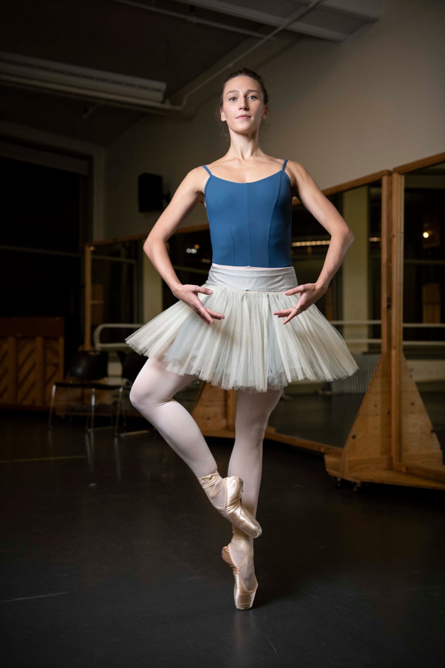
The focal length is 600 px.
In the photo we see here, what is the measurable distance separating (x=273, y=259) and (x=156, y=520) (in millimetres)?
1588

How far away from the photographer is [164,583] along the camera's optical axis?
6.83 feet

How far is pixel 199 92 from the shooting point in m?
6.54

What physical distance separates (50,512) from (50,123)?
6.26 m

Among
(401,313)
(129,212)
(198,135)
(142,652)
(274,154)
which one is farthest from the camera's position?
(129,212)

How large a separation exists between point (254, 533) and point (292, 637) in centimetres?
29

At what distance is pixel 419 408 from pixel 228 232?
2.20 metres

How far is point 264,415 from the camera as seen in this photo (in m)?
1.86

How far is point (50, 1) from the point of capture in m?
5.07

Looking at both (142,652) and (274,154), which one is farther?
(274,154)

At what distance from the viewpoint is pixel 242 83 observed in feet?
5.95

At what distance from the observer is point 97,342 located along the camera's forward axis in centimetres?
630

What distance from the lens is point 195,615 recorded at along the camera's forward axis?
72.1 inches

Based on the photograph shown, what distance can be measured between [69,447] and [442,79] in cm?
372

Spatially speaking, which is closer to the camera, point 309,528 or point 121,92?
point 309,528

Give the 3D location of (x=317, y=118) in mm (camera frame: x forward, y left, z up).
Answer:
(4840, -764, 1730)

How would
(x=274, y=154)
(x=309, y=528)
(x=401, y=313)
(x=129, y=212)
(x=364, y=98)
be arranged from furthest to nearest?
(x=129, y=212), (x=274, y=154), (x=364, y=98), (x=401, y=313), (x=309, y=528)

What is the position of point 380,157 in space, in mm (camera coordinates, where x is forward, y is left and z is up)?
(4211, -1100, 1230)

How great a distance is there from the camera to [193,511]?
117 inches

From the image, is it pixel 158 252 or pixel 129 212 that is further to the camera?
pixel 129 212

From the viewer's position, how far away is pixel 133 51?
237 inches

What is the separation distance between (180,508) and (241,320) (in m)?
1.66

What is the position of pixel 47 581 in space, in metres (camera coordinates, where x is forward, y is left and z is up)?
(2.10, 0.61, -0.86)
